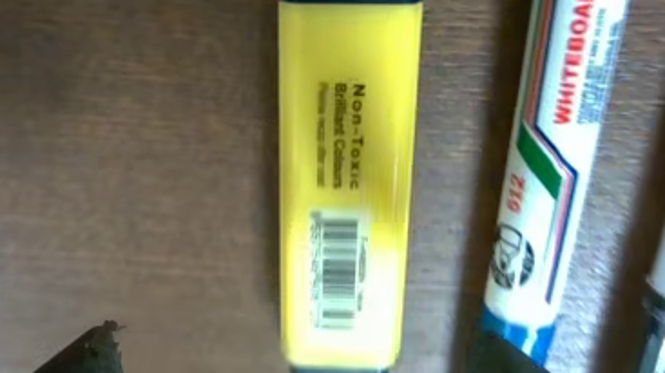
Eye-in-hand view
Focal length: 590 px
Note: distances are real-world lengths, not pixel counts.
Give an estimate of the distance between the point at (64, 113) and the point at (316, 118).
Looks like 6 cm.
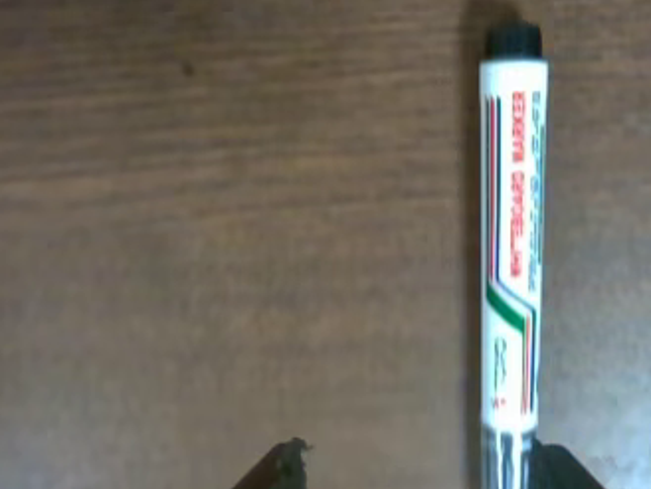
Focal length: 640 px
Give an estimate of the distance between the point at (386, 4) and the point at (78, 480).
Looks like 16 cm.
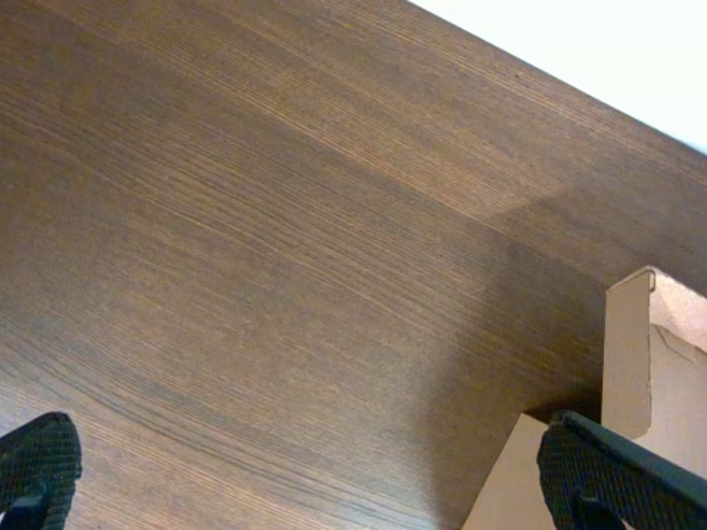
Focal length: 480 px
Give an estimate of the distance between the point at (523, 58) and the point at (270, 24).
Looks like 23 cm.
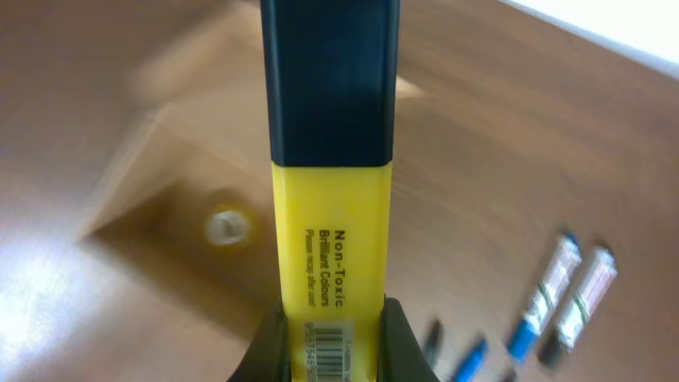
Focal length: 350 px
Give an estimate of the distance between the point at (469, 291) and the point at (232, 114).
Looks like 33 cm.
